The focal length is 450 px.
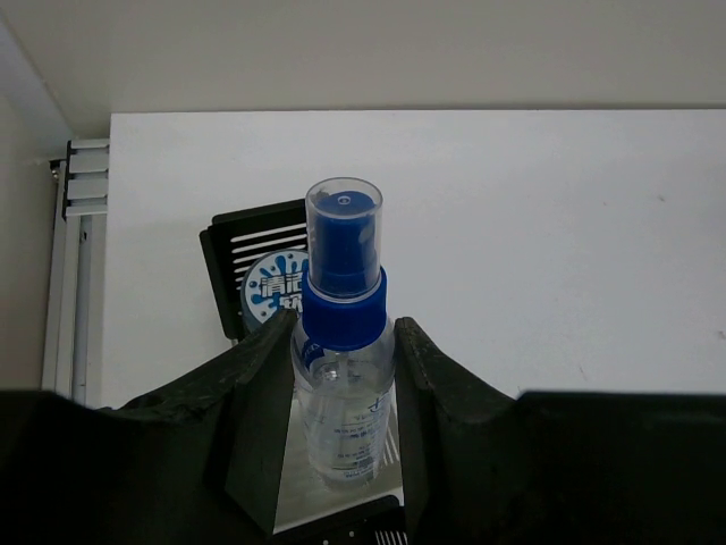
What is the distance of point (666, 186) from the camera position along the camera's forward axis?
519 millimetres

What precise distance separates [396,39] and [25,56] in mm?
310

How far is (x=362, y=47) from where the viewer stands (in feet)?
1.359

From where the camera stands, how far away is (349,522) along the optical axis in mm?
261

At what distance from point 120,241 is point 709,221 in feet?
1.999

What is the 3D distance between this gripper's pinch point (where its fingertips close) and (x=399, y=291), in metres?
0.233

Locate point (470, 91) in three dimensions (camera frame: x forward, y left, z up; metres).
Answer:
(0.495, -0.120, 0.206)

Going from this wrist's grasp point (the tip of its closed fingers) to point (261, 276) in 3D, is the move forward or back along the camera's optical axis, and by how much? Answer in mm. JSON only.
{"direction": "forward", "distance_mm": 132}

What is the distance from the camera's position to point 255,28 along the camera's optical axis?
0.376m

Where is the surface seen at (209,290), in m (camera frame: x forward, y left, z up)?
(0.347, 0.120, -0.011)

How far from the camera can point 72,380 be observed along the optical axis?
0.319 m

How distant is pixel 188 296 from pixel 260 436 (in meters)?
0.269

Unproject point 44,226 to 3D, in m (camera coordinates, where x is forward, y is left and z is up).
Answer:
(0.377, 0.273, 0.043)

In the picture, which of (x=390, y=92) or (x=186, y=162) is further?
(x=390, y=92)

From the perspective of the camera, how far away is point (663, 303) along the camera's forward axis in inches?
16.93

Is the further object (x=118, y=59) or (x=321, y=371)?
(x=118, y=59)

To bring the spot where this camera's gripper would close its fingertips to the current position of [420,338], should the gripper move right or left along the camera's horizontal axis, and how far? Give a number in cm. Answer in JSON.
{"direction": "right", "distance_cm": 2.1}

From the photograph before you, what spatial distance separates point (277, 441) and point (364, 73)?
1.339 feet

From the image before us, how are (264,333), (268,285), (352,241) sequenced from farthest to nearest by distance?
1. (268,285)
2. (264,333)
3. (352,241)

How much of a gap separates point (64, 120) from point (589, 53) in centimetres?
53.9

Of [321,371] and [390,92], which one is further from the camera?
[390,92]

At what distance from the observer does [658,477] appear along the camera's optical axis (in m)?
0.030

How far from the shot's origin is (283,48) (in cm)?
39.7

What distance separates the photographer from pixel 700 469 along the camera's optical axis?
1.19 inches

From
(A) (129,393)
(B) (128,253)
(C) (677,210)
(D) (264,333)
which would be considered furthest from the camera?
(C) (677,210)

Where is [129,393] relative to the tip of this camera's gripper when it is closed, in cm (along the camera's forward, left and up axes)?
(15.1, 15.2, -6.3)

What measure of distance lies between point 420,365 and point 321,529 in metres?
0.207
